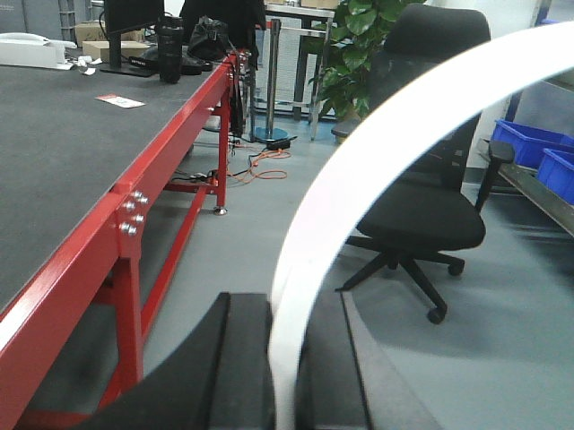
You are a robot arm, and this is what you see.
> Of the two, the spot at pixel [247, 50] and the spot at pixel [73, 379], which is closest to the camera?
spot at pixel [73, 379]
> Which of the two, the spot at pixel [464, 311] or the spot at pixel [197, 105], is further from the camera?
spot at pixel [464, 311]
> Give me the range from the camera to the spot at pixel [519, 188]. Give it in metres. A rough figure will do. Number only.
2.2
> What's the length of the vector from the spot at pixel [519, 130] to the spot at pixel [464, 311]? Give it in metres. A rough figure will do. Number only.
1.3
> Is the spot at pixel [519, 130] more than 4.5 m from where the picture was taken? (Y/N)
N
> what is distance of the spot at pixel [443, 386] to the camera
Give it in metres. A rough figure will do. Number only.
1.4
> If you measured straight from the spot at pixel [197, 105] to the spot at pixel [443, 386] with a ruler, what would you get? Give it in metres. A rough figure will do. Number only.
1.2
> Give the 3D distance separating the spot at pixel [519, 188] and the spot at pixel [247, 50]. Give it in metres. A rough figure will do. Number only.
1.6
